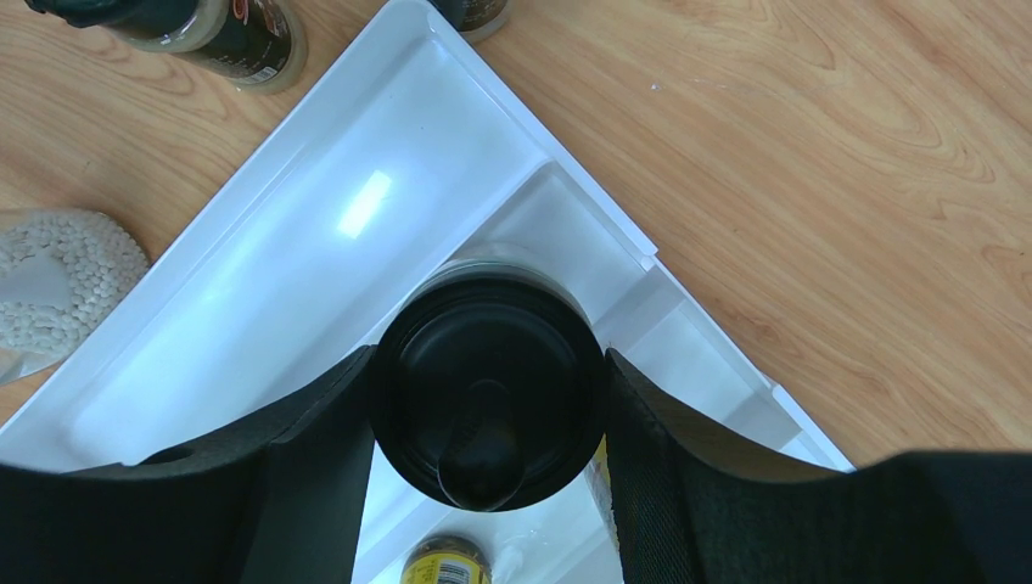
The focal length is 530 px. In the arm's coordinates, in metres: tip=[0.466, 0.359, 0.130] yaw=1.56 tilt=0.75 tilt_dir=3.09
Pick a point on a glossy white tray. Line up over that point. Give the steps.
Glossy white tray: pixel (410, 170)
Going straight down, the gripper lands at: (490, 357)
Gap right in the image ≈ -0.037 m
Gap up in the image ≈ 0.063 m
Image right, in the arm's axes = (cos(yaw), sin(yaw)) = (cos(1.56), sin(1.56)) = (0.011, 1.000)
Image up, in the arm's axes = (-sin(yaw), cos(yaw)) = (-1.000, 0.011)
Move = gap right × image right + gap up × image up = -0.037 × (0.011, 1.000) + 0.063 × (-1.000, 0.011) = (-0.063, -0.036) m
Target = tip + move = (0.466, 0.359) + (-0.063, -0.036) = (0.403, 0.323) m
Length of the move = √((-0.063)² + (-0.036)²) = 0.073 m
Already lined up (within 0.02 m)? 0.073 ≥ 0.02, so no
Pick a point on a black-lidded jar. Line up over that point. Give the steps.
Black-lidded jar: pixel (237, 37)
Going straight down, the gripper lands at: (490, 357)
Gap right in the image ≈ -0.085 m
Gap up in the image ≈ 0.101 m
Image right, in the arm's axes = (cos(yaw), sin(yaw)) = (cos(1.56), sin(1.56)) = (0.011, 1.000)
Image up, in the arm's axes = (-sin(yaw), cos(yaw)) = (-1.000, 0.011)
Move = gap right × image right + gap up × image up = -0.085 × (0.011, 1.000) + 0.101 × (-1.000, 0.011) = (-0.102, -0.084) m
Target = tip + move = (0.466, 0.359) + (-0.102, -0.084) = (0.364, 0.275) m
Length of the move = √((-0.102)² + (-0.084)²) = 0.132 m
Already lined up (within 0.02 m)? 0.132 ≥ 0.02, so no
